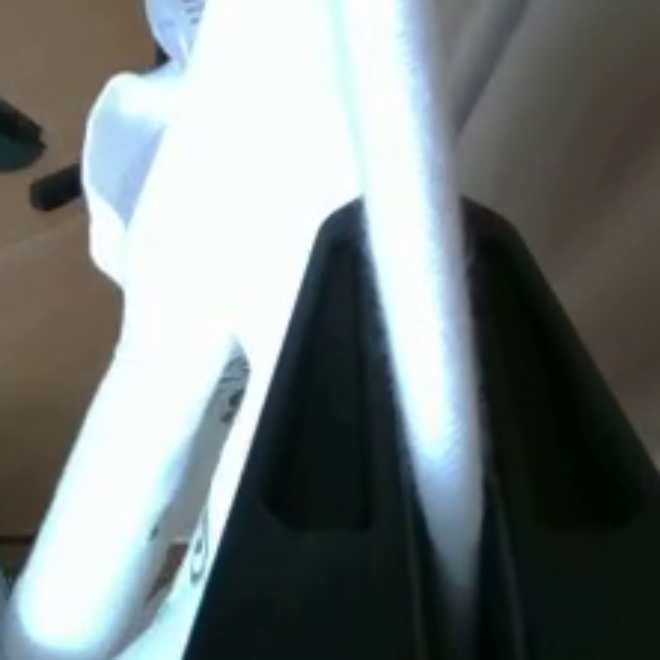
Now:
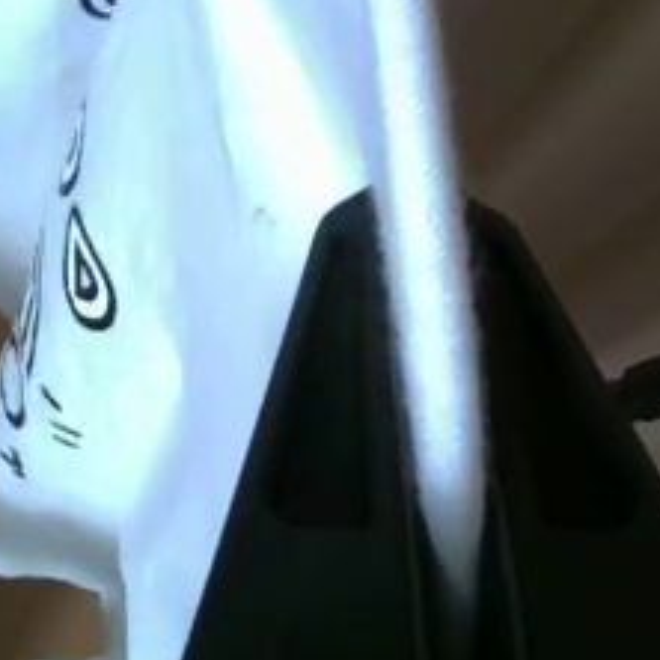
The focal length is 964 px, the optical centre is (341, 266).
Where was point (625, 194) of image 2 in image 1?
out of view
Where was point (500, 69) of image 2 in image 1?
[593, 135]
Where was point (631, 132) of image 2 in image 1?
out of view
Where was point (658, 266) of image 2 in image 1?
out of view
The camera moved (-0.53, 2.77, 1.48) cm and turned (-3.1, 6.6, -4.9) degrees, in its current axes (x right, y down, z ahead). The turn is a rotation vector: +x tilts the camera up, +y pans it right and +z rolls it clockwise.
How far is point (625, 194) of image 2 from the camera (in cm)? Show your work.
In image 1: out of view, so can't triangulate
Depth ~ 81.8 cm
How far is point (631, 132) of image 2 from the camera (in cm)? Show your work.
In image 1: out of view, so can't triangulate
Depth ~ 78.0 cm
